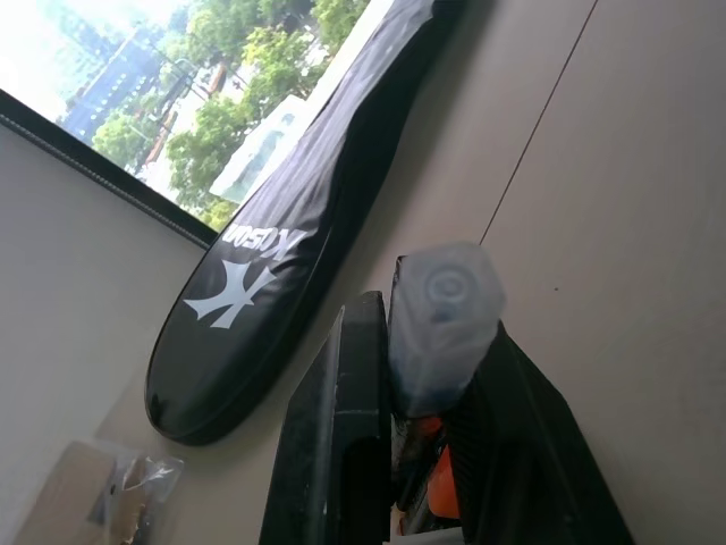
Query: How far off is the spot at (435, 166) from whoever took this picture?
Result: It's about 32.9 centimetres away.
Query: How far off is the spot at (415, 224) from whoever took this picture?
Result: It's about 30.7 centimetres away.
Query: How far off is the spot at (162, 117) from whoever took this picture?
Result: It's about 112.1 centimetres away.
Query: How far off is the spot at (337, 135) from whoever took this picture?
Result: It's about 36.1 centimetres away.
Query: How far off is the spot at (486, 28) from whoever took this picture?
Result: It's about 38.7 centimetres away.
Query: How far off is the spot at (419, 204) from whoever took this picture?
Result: It's about 31.7 centimetres away.
